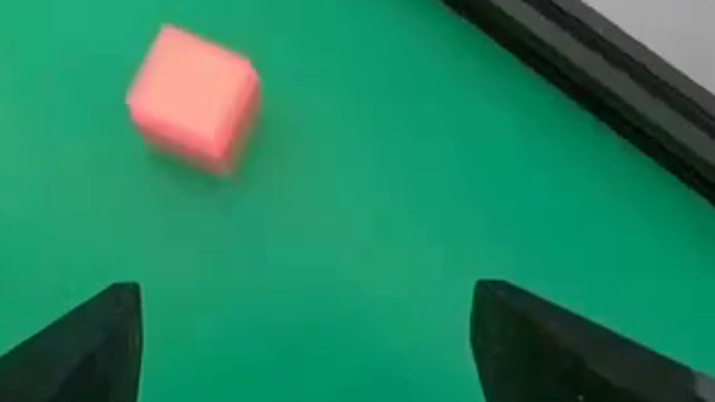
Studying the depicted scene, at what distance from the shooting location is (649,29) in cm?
27.0

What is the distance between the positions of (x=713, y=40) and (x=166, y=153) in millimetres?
194

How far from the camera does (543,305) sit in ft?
0.326

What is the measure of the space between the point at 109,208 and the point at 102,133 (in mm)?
27

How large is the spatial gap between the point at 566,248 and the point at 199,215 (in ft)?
0.391

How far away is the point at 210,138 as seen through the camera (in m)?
0.209

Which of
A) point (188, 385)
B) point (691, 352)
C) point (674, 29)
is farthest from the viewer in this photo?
point (674, 29)

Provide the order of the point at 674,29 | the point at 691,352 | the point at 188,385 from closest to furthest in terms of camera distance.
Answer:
the point at 188,385
the point at 691,352
the point at 674,29

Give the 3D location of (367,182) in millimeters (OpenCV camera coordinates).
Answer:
(2, -6, 242)

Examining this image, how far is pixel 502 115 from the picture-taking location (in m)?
0.252

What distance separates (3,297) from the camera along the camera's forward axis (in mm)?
219

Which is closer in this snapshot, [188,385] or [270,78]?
[188,385]

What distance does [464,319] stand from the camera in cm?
23.6

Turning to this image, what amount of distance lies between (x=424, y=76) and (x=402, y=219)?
5.1cm

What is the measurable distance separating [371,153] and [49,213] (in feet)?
0.363

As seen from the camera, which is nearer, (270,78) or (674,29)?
(270,78)

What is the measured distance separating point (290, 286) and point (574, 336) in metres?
0.151

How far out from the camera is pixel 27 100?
0.234 m

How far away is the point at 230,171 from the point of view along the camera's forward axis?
0.776ft

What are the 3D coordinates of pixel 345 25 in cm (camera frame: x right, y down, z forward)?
(-0.5, -6.2, 25.3)

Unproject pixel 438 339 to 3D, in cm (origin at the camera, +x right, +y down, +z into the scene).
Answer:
(2.4, 4.3, 23.3)

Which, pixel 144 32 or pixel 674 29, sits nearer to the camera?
pixel 144 32

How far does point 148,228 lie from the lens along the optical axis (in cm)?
23.0
